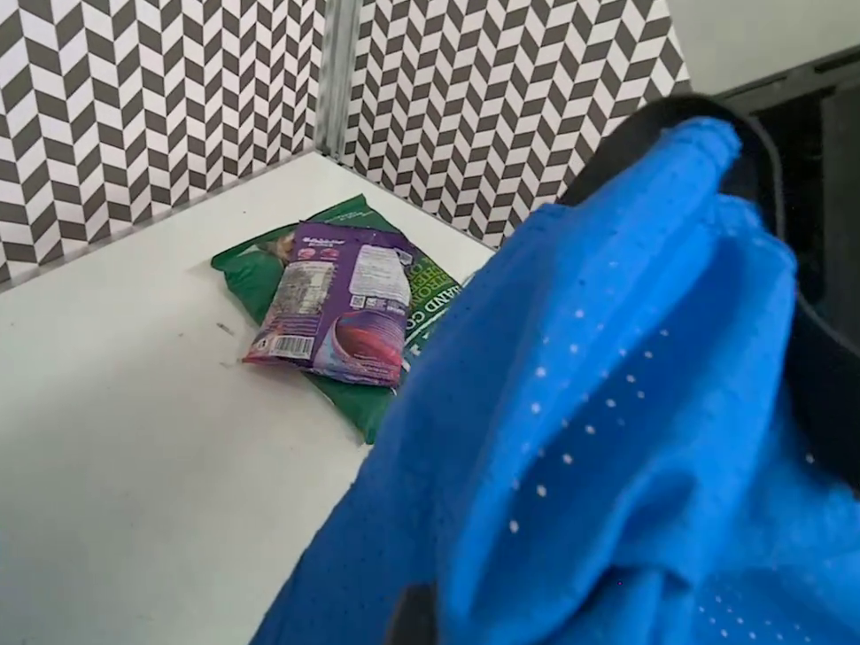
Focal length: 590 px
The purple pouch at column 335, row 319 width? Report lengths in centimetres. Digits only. 12.0
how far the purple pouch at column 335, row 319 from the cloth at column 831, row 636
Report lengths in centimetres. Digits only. 43.0
